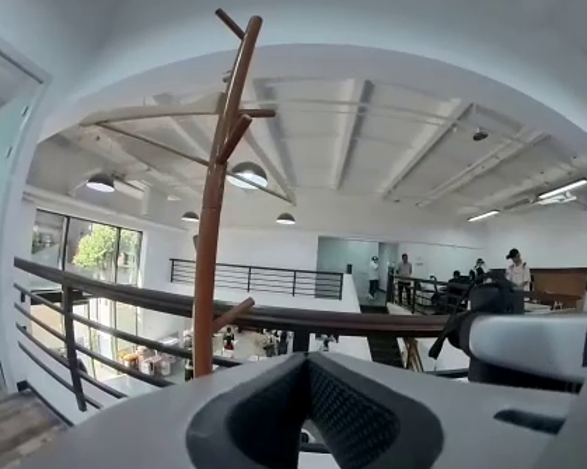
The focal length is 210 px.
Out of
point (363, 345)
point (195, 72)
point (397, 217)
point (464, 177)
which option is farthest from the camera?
point (397, 217)

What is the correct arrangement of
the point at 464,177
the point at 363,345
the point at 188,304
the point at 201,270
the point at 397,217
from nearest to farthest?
the point at 201,270 < the point at 188,304 < the point at 363,345 < the point at 464,177 < the point at 397,217

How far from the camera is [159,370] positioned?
14.081 ft

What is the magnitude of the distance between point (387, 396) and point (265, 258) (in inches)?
244.86

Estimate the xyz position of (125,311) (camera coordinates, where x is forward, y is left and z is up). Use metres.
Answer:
(4.594, 4.490, -1.971)

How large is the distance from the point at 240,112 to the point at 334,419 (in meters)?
0.462

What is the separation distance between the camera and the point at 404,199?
562.8 centimetres

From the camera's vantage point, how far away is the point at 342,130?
12.046 ft

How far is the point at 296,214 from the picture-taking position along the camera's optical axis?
6.077 meters

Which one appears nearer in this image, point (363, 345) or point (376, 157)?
point (363, 345)

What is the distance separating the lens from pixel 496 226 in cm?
461.7

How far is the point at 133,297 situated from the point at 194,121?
3.437 m

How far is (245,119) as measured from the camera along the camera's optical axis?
293 millimetres

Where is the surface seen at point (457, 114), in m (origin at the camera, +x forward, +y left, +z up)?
(2.227, -2.189, 1.680)

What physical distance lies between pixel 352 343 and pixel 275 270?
332.9 cm

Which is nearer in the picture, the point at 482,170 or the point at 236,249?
the point at 482,170

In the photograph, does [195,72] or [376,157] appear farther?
[376,157]

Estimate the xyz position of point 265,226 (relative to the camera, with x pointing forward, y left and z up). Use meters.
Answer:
(6.126, 0.814, 0.249)

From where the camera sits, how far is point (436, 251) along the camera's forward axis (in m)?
5.522

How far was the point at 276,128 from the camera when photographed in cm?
366.5

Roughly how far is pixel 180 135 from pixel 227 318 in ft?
13.760

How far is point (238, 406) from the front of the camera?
0.192 ft
